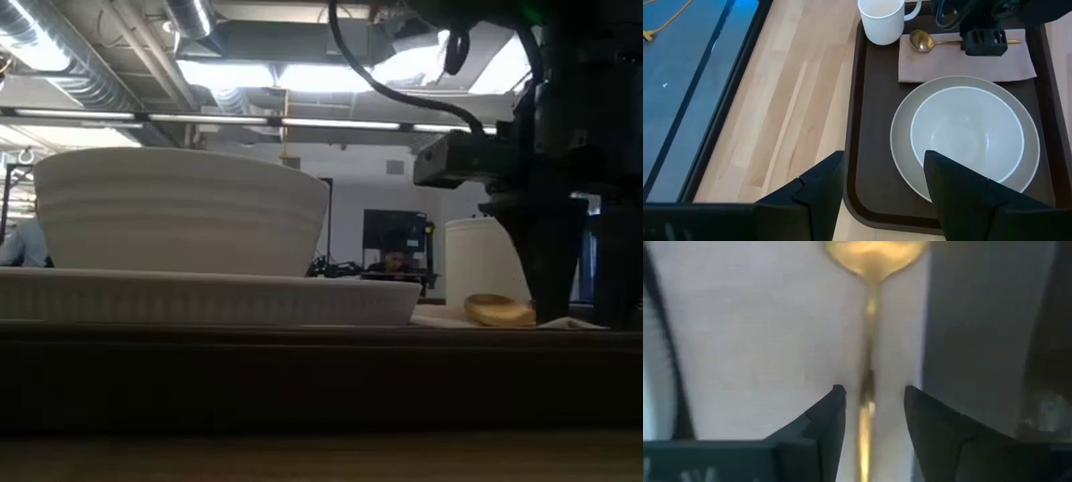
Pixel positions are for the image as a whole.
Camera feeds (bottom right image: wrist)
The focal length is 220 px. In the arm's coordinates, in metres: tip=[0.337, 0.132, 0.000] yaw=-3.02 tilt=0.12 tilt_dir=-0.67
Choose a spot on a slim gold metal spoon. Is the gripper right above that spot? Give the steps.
Slim gold metal spoon: at (869, 341)
Where the gripper would land: (878, 397)
Offset right in the image ≈ -0.005 m
Offset up in the image ≈ 0.029 m
Image right, in the arm's axes = (cos(yaw), sin(yaw)) = (cos(-3.02), sin(-3.02)) = (-0.993, -0.121)
Image up, in the arm's axes = (-sin(yaw), cos(yaw)) = (0.121, -0.993)
Move = offset right · image right + offset up · image up = -0.005 · (-0.993, -0.121) + 0.029 · (0.121, -0.993) = (0.008, -0.028) m
Target = tip + move = (0.337, 0.132) + (0.008, -0.028) = (0.345, 0.104) m
Length of the move = √(0.008² + (-0.028)²) = 0.029 m
Lined up (within 0.02 m)? 0.029 ≥ 0.02, so no
